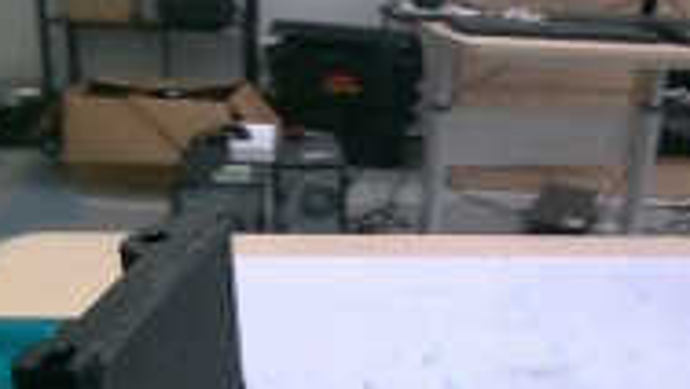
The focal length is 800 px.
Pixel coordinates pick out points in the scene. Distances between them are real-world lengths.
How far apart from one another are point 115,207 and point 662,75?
1559 mm

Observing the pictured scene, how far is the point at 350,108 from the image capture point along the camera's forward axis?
9.464ft

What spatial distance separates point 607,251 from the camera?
0.46 metres

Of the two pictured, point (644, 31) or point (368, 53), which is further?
point (368, 53)

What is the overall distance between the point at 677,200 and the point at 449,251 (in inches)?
100.13

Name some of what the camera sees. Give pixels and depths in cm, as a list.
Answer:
- desk (596, 60): 145.9 cm

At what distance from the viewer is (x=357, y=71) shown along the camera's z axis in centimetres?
284.0

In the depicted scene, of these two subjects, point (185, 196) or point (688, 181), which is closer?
point (185, 196)

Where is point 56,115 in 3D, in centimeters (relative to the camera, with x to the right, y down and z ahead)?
(-95.8, -26.3, 282.1)

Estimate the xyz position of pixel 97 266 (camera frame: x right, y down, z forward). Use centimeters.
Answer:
(-13.2, 3.9, 44.7)

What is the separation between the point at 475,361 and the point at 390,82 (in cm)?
252.6

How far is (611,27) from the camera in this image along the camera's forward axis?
172.3 centimetres

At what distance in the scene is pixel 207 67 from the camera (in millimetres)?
3115

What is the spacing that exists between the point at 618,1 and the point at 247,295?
2455mm

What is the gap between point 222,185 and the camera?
151.9 cm

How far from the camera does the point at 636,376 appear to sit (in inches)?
12.66

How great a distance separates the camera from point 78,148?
2483mm

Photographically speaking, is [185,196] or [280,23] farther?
[280,23]
